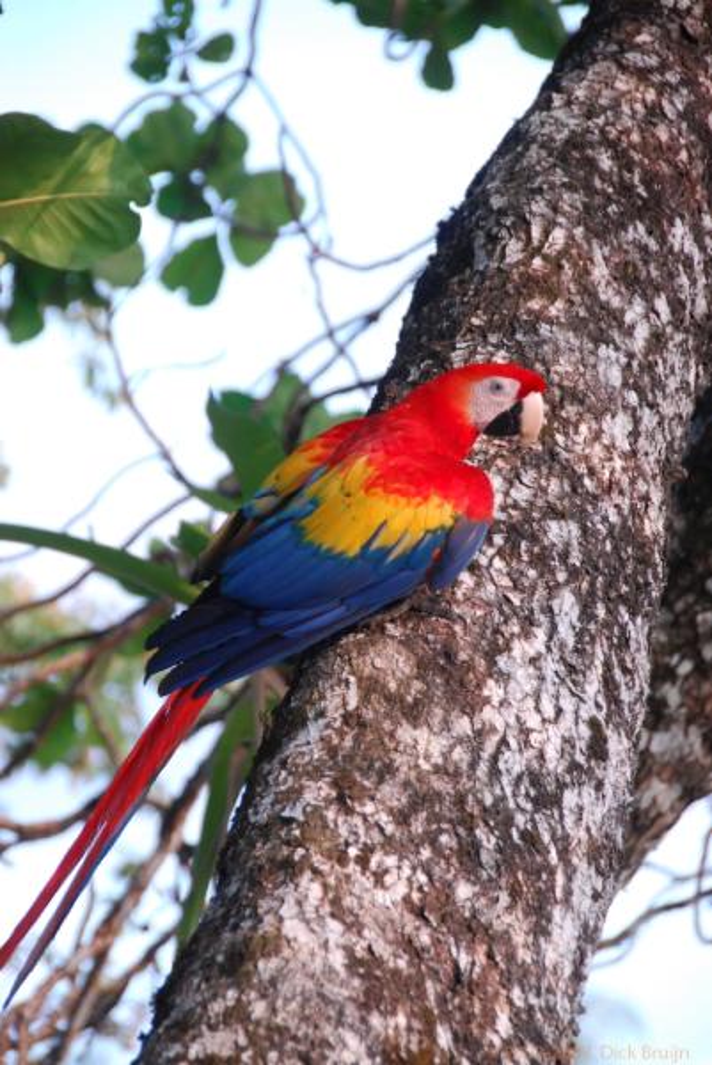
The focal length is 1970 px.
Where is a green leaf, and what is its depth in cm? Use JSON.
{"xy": [217, 808], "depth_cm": 180.8}
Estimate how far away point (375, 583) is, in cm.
143.5
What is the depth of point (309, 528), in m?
1.511
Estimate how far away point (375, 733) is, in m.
1.244
